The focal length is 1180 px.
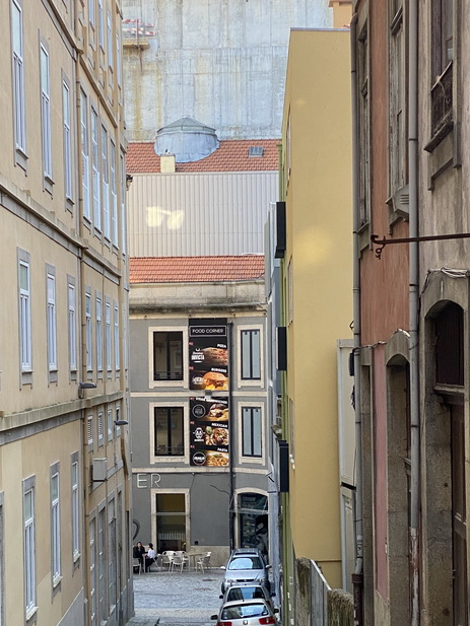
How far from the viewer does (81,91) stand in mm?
24397

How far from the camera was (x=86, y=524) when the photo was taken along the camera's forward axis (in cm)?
2334

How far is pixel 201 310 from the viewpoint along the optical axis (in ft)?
155

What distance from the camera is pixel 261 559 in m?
35.2

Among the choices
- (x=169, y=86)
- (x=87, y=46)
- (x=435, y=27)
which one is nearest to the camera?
(x=435, y=27)

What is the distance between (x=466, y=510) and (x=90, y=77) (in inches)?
804

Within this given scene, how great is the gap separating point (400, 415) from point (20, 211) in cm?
825

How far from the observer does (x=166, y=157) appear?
53.1m

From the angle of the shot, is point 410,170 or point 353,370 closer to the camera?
point 410,170

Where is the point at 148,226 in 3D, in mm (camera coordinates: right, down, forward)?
(-3752, -3738, 51609)

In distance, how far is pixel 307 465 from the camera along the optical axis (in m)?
21.9

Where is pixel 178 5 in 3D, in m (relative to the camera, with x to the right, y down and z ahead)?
(-2.81, -15.05, 59.10)

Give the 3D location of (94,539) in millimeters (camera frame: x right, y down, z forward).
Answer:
(-2999, 4846, 25002)

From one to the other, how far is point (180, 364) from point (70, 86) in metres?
25.2

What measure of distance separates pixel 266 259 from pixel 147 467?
12572 millimetres

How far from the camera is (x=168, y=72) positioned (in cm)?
5873

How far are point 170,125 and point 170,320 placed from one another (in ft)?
40.8

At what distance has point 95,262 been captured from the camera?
26.6 metres

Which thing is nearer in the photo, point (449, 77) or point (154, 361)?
point (449, 77)

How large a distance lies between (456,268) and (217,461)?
39.5 meters

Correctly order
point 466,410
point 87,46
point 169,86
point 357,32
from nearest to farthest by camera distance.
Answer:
point 466,410 → point 357,32 → point 87,46 → point 169,86

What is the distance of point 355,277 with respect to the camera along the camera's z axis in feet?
43.4

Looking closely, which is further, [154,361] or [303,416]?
[154,361]
